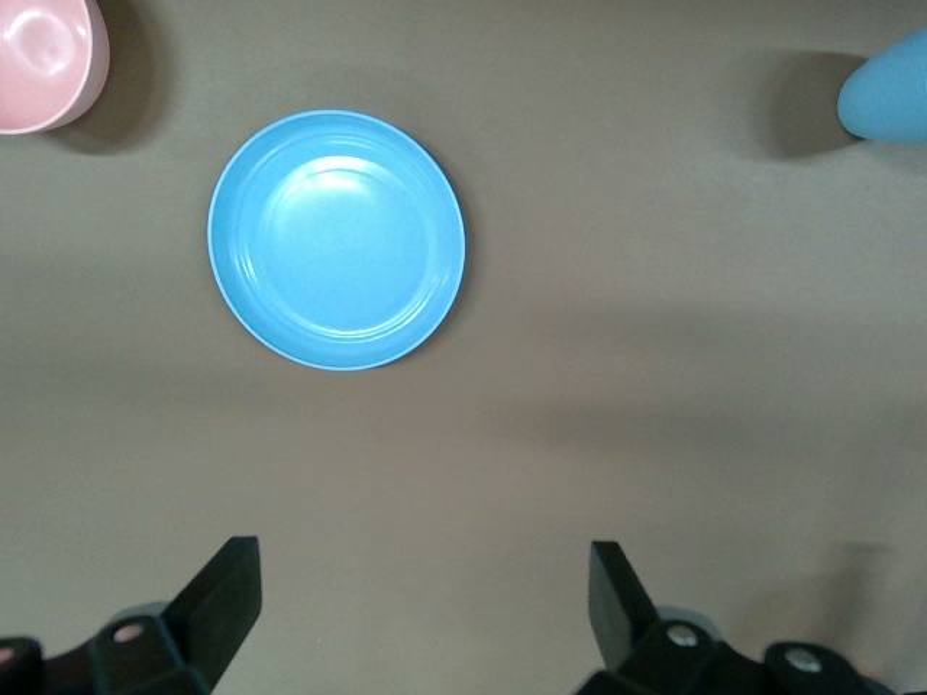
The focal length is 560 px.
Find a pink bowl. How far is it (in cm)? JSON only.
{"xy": [45, 60], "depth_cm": 41.1}
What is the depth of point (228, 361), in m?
0.479
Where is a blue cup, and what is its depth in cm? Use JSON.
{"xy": [887, 87], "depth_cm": 37.1}
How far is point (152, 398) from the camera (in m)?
0.488
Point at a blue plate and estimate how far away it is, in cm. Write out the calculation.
Position in the image: (336, 239)
Edges: (207, 240), (467, 240)
Size in the image = 467 - 207 = 260 px
True size: about 20.0 cm
Distance = focal length * true size / size in the image = 560 * 20.0 / 260 = 43.1 cm
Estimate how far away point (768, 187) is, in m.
0.442
